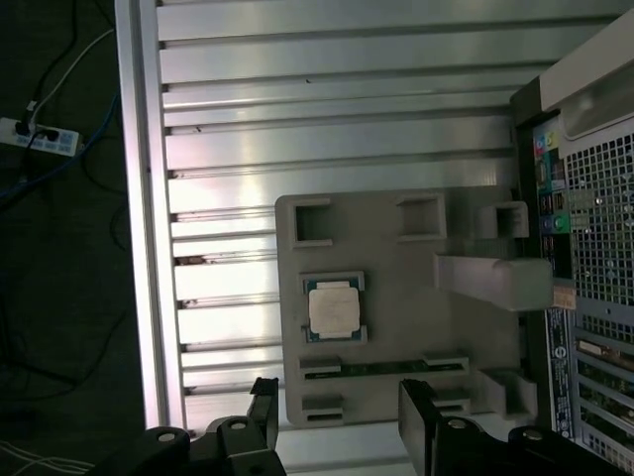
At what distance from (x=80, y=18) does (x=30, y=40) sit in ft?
0.532

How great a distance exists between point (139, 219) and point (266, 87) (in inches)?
6.55

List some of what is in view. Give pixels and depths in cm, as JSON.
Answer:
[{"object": "cpu", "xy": [334, 308], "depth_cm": 33.7}, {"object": "power strip", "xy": [40, 139], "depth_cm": 113.1}]

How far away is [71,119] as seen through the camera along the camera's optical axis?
1148 millimetres

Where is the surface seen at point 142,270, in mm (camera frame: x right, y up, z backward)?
(-158, -25, -352)

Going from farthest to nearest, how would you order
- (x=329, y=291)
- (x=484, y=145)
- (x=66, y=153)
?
1. (x=66, y=153)
2. (x=484, y=145)
3. (x=329, y=291)

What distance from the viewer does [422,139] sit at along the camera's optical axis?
0.360m

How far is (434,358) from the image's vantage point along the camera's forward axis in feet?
1.101

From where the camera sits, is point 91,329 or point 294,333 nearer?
point 294,333

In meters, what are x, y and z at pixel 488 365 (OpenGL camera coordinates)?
(0.157, -0.112, -0.356)

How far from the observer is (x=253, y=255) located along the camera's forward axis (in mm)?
358

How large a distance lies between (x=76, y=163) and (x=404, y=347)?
116.8 centimetres

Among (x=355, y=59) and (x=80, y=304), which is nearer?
(x=355, y=59)

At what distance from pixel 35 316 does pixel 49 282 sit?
11.3 centimetres

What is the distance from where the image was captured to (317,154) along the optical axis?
35.8 centimetres

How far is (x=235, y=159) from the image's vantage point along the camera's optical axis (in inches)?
14.02

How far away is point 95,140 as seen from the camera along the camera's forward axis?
1.148m

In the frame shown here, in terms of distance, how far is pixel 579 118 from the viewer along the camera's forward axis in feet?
0.954
